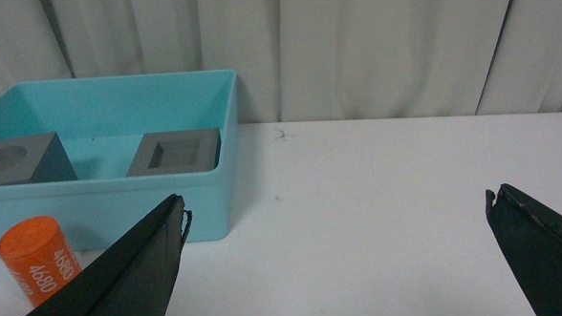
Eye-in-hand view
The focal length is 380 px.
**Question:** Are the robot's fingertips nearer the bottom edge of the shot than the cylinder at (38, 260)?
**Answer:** No.

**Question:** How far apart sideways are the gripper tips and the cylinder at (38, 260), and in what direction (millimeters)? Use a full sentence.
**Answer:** Measured left/right from the fingertips, the cylinder at (38, 260) sits 219 mm to the left.

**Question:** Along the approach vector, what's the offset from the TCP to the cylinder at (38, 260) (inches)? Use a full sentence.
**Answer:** Looking down the gripper's axis, the fingertips are behind the cylinder at (38, 260) by 5.2 in.

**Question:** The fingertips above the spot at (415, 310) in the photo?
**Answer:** Yes.

